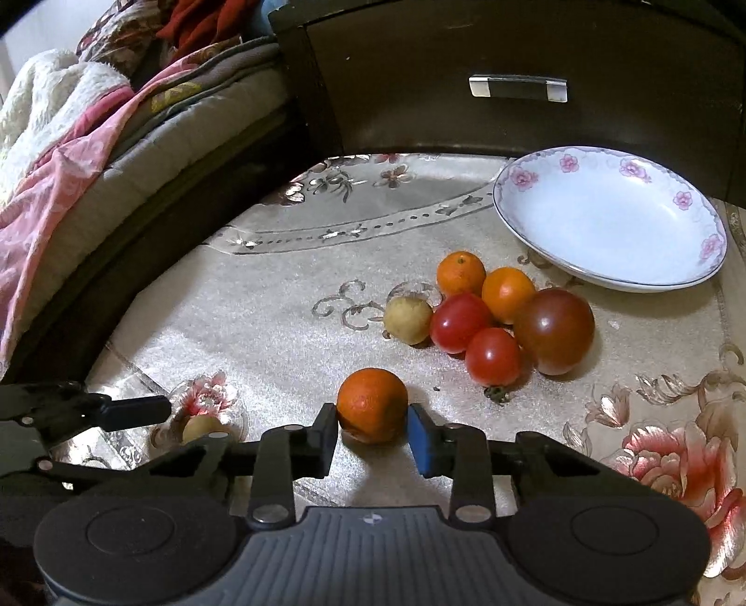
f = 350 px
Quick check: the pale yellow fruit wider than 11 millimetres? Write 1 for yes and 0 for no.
1
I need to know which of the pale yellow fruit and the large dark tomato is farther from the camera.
The pale yellow fruit
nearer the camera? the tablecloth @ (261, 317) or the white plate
The white plate
